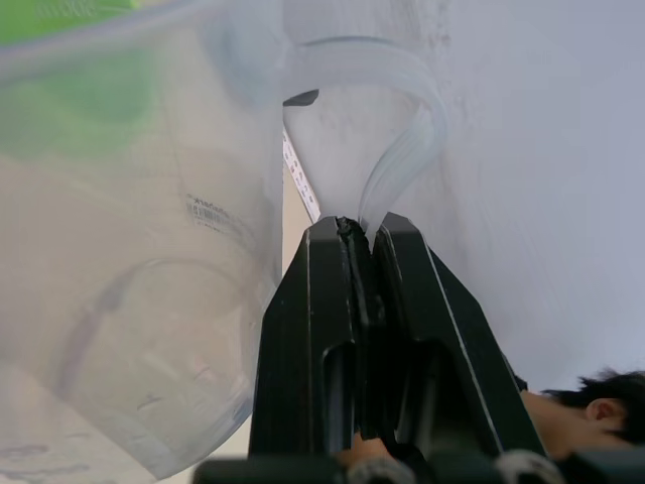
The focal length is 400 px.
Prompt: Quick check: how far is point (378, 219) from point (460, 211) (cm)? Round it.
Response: Best guess: 71 centimetres.

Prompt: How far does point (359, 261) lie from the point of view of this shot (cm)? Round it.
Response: 7 centimetres.

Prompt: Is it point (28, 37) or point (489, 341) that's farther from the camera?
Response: That's point (28, 37).

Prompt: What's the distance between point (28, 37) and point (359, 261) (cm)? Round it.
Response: It's about 21 centimetres.

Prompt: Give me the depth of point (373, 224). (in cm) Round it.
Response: Approximately 8 centimetres.

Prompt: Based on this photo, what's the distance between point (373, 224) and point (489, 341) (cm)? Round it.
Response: Roughly 3 centimetres in a straight line.

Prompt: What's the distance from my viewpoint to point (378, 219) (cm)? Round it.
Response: 8 centimetres.

